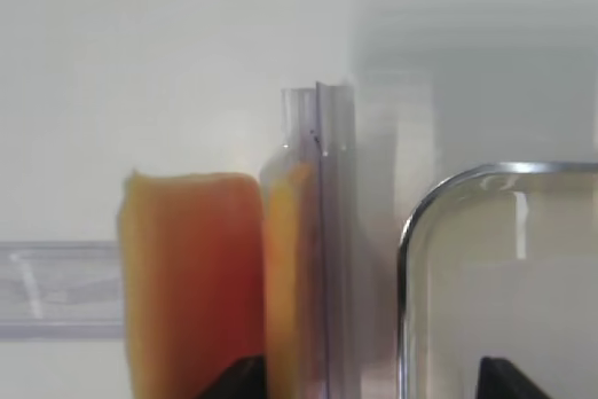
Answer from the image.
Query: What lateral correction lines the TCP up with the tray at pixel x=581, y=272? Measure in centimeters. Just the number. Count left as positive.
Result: -7.2
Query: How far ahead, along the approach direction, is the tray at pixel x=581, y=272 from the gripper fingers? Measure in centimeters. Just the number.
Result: 7.2
